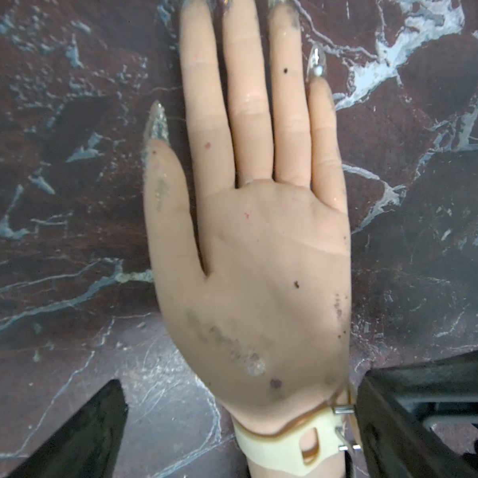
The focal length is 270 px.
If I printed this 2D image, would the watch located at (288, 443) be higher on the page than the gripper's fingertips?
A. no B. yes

A.

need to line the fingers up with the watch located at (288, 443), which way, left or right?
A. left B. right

B.

